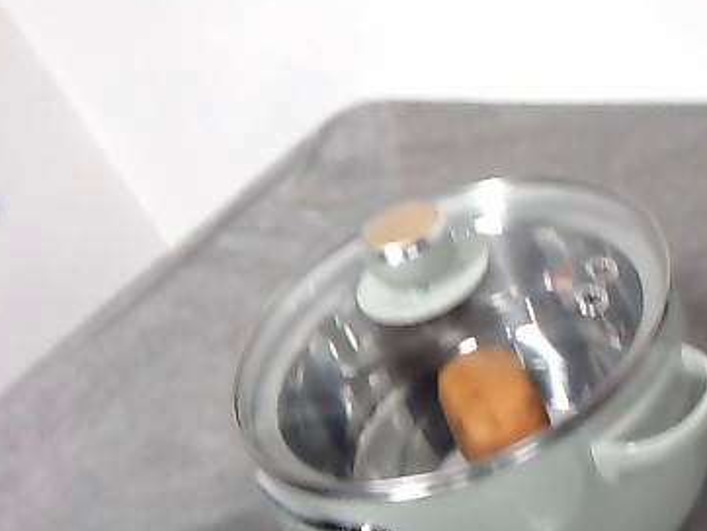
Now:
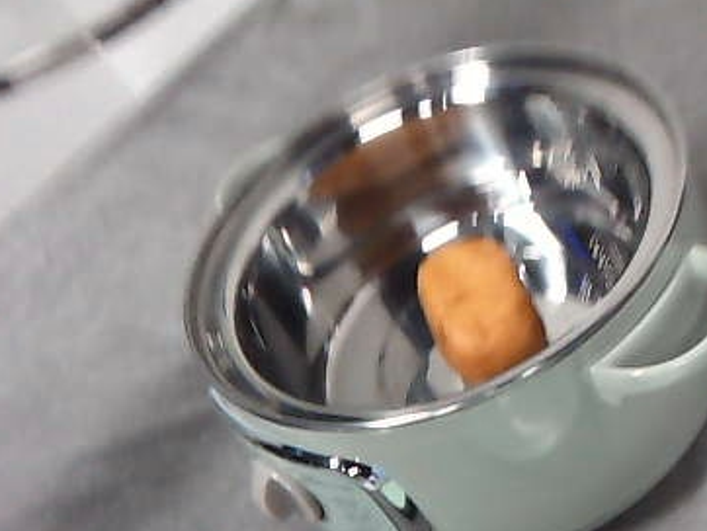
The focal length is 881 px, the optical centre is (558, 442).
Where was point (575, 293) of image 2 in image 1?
[576, 401]
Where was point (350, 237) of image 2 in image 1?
[382, 346]
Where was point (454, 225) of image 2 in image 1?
[471, 340]
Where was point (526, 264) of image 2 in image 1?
[533, 374]
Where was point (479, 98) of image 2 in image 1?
[498, 230]
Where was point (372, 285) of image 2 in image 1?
[399, 391]
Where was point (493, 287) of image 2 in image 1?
[505, 385]
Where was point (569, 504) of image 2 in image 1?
out of view
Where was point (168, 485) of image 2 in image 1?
out of view
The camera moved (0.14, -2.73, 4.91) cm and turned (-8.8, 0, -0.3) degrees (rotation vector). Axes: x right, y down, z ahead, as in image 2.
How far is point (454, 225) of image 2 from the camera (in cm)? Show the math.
Match in image 1: (471, 340)
Lens distortion: small
Corrected for the turn = (471, 340) rotated by (8.8, 0, 0.3) degrees = (469, 199)
Shift in y = 199 − 225 = -26 px
Pixels from centre = 199 − 442 = -243 px
Depth = (focal length × move down − pixels from centre × move ahead) / shift = (881 × (-2.73) − (-243) × 4.91) / (-26) = (-2405.13 − (-1193.13)) / (-26) = -1212 / (-26) = 46.6 cm
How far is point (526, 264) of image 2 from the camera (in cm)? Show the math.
Match in image 1: (533, 374)
Lens distortion: small
Corrected for the turn = (533, 374) rotated by (8.8, 0, 0.3) degrees = (533, 235)
Shift in y = 235 − 264 = -29 px
Pixels from centre = 235 − 442 = -207 px
Depth = (focal length × move down − pixels from centre × move ahead) / shift = (881 × (-2.73) − (-207) × 4.91) / (-29) = (-2405.13 − (-1016.37)) / (-29) = -1388.76 / (-29) = 47.9 cm
